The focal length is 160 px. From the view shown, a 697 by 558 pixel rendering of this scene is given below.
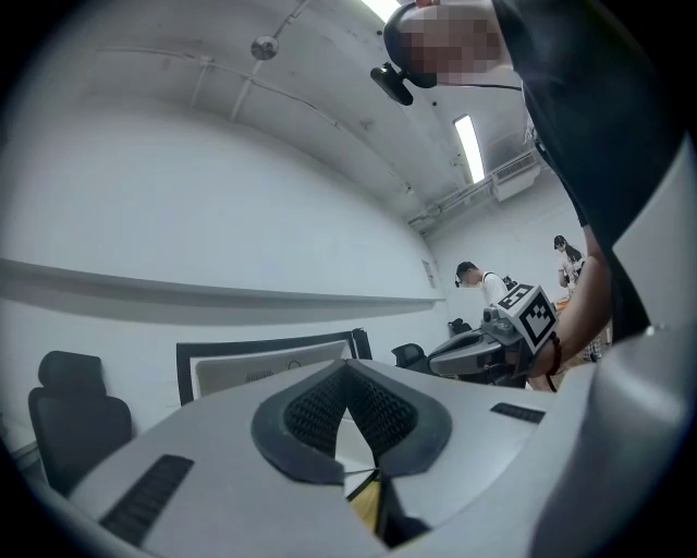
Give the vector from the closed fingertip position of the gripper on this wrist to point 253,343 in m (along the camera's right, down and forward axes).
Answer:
(-0.193, 0.070, 0.168)

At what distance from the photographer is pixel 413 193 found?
7.628 feet

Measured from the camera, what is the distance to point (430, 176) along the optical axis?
2176mm

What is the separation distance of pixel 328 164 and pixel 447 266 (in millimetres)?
2930

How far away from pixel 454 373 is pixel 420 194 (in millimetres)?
2996

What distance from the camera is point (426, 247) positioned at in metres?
3.25

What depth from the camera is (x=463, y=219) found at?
3010 mm

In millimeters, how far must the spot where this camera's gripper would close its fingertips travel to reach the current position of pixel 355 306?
1206

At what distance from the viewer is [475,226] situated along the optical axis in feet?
9.36

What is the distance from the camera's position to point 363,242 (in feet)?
5.11

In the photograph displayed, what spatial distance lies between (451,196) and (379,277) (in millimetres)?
2437

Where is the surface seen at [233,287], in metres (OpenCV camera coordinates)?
(-0.527, 0.034, 0.657)

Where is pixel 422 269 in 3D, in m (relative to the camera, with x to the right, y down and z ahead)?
(1.144, -0.156, 2.468)

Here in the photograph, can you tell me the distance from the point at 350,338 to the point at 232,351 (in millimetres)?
307

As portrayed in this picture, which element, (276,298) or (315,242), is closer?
(276,298)

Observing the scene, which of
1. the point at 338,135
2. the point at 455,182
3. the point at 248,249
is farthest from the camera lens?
the point at 455,182

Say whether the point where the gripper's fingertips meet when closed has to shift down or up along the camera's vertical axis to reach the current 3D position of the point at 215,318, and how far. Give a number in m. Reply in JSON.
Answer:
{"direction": "down", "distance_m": 0.127}

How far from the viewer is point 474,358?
0.16 m

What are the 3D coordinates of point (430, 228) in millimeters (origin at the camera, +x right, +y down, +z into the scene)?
(1785, -1131, 3317)

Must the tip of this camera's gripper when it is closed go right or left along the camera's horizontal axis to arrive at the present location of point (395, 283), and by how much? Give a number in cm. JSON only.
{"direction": "right", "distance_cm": 48.3}

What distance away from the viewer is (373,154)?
1511 millimetres

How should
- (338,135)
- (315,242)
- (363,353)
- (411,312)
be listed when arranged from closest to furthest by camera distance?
(363,353), (315,242), (338,135), (411,312)

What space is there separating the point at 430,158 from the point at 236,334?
113.83 inches

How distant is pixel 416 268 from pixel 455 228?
178.0cm

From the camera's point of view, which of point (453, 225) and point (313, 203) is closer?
point (313, 203)

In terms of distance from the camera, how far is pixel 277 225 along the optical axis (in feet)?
3.11

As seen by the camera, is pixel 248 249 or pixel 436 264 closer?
pixel 248 249
